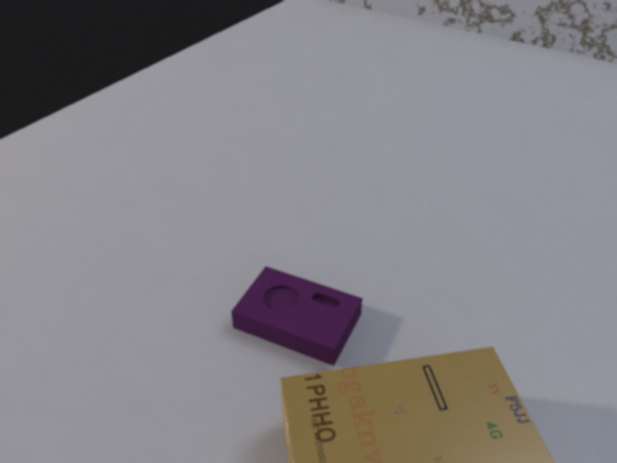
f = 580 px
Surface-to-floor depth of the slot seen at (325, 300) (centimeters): 0.5
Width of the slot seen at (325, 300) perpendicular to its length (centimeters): 0.9
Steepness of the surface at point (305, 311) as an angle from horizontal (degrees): 0
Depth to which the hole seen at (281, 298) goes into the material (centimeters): 0.3
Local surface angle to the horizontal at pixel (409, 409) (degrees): 0
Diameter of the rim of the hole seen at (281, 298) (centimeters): 2.6
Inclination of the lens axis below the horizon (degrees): 40
